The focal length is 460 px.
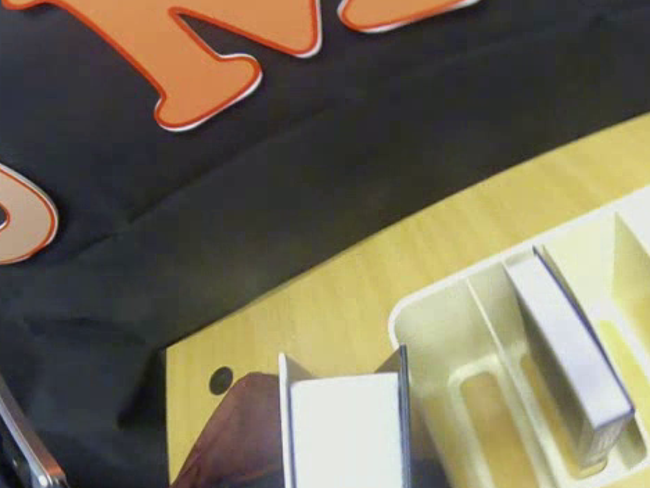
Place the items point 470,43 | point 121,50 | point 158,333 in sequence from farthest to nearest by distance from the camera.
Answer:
point 158,333 > point 470,43 > point 121,50

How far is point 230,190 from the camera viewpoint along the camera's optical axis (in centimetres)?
52.9

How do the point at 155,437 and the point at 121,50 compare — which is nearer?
the point at 121,50

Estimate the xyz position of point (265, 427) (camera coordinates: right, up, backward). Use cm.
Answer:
(-7.4, -24.8, -49.1)

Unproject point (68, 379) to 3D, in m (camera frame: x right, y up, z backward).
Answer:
(-0.442, -0.234, -0.635)

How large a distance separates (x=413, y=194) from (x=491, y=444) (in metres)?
0.395

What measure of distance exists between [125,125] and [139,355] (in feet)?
1.583

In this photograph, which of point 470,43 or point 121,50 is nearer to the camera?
point 121,50

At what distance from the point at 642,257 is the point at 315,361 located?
47.4cm

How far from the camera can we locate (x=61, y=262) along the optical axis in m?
0.523

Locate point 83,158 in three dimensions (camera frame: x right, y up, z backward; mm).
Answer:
(-252, 117, -420)

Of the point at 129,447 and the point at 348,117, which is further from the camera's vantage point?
the point at 129,447

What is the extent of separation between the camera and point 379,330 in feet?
2.031

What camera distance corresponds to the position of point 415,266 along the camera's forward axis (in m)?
0.661

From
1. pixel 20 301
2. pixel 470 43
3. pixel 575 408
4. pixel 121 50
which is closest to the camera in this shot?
pixel 575 408

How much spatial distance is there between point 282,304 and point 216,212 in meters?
0.262

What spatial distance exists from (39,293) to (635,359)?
78.8 centimetres

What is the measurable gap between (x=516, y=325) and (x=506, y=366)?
60 millimetres

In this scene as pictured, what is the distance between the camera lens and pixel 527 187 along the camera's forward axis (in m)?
0.654

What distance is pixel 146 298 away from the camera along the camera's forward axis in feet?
2.108

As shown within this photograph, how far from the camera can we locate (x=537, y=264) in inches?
12.66

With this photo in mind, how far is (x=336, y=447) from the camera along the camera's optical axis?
9.3 cm

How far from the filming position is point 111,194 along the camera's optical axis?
1.549ft
